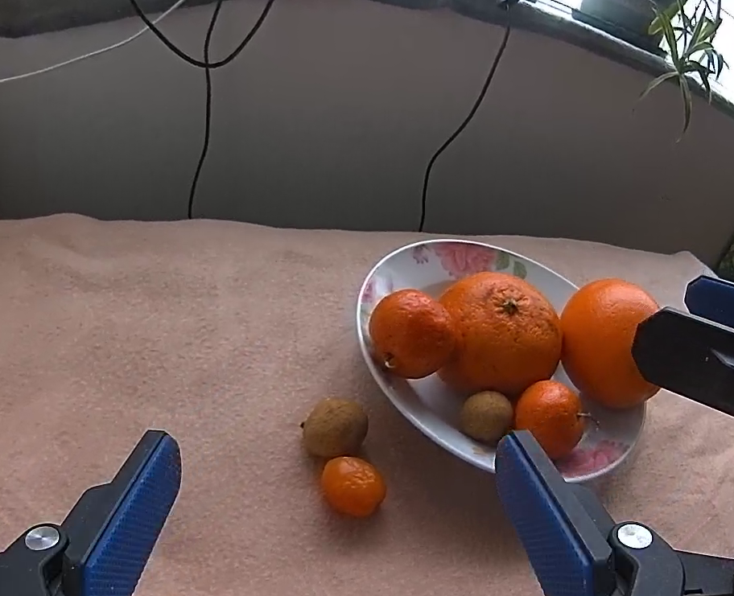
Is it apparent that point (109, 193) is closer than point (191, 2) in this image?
No

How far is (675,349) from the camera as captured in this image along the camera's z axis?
0.331 feet

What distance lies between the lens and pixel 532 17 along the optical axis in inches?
16.58

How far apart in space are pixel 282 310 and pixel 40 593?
0.236 metres

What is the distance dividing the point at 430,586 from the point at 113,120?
1.432 feet

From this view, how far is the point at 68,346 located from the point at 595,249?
0.442 m

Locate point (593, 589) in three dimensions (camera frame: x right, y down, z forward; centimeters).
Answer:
(3.8, 4.7, 6.4)

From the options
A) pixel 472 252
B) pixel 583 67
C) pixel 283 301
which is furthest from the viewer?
pixel 583 67

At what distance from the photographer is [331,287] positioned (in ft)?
1.018

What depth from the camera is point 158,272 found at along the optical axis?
0.283 meters

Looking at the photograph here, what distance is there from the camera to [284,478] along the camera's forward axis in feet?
0.679

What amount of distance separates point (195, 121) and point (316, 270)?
0.208 meters

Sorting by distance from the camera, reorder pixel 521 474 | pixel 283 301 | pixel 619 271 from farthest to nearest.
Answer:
pixel 619 271 → pixel 283 301 → pixel 521 474

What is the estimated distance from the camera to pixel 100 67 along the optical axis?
0.354 m

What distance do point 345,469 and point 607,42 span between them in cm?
52.7

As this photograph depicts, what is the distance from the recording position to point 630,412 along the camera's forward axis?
245 mm

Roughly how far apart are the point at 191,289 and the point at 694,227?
0.803 m

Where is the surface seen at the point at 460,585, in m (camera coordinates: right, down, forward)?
(0.041, 0.121, 0.182)

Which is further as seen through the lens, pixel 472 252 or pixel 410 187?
pixel 410 187

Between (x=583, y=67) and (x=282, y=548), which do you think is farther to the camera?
(x=583, y=67)

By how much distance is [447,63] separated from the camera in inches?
17.20

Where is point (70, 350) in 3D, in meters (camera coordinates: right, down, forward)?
(-0.155, 0.027, 0.225)

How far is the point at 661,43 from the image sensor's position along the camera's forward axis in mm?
503
